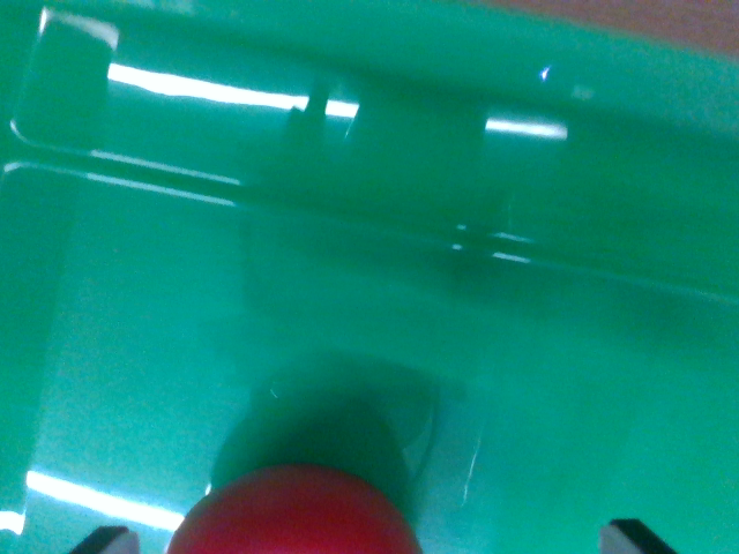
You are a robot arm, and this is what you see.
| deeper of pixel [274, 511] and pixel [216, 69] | pixel [216, 69] |
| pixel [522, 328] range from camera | 22.9 centimetres |
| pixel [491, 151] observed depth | 22.2 centimetres |
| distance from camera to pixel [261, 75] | 21.7 centimetres |
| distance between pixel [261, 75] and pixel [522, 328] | 11.4 centimetres |
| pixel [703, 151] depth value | 22.5 centimetres |
